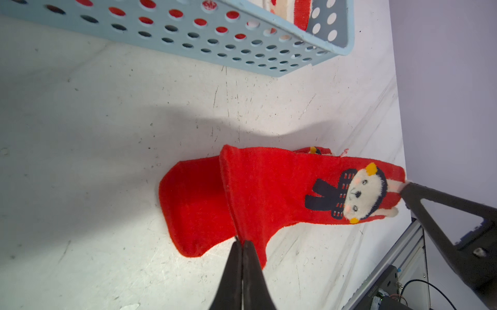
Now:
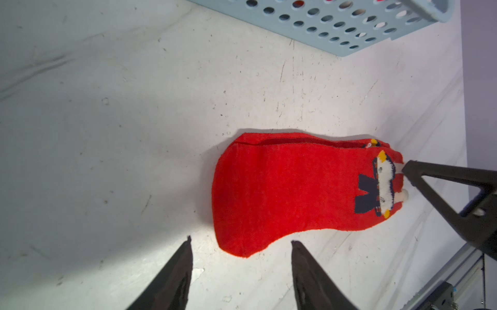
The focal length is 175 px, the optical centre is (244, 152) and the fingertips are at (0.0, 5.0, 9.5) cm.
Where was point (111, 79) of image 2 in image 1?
[11, 127]
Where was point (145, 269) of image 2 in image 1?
out of view
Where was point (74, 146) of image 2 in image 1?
out of view
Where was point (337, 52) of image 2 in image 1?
[271, 74]
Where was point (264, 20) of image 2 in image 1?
[188, 52]
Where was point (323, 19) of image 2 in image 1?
[243, 51]
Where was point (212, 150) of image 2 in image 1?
[141, 184]
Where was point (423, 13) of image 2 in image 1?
[324, 49]
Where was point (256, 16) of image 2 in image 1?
[178, 49]
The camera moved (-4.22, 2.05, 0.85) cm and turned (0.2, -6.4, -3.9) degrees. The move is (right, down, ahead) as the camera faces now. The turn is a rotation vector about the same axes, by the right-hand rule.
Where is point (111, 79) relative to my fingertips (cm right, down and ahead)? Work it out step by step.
Same point in image 1: (11, 127)
Lens distortion: small
Without the rotation = (11, 127) rotated by (-0.2, 6.4, 3.9) degrees = (60, 117)
Parallax in x = 60 - 111 = -51 px
Pixels from centre = 60 - 244 = -184 px
Depth = (focal length × move right - pixels from centre × move ahead) / parallax = (175 × (-4.22) - (-184) × 0.85) / (-51) = (-738.5 - (-156.4)) / (-51) = -582.1 / (-51) = 11.4 cm
Right of the camera ≈ -8.7 cm
Down from the camera ≈ -4.5 cm
From the fingertips = (right, down, depth) - fingertips = (-8.7, -4.5, 11.4) - (0.0, 5.0, 9.5) = (-8.7, -9.5, 1.9) cm
Would closing now pinch that exact spot? no
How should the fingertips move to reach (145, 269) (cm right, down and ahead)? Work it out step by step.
Same point in image 1: out of view, so can't triangulate
Estimated depth ≈ 11.8 cm
Right of the camera ≈ -6.7 cm
Down from the camera ≈ 7.4 cm
From the fingertips = (right, down, depth) - fingertips = (-6.7, 7.4, 11.8) - (0.0, 5.0, 9.5) = (-6.7, 2.4, 2.3) cm
Would closing now pinch that exact spot? no
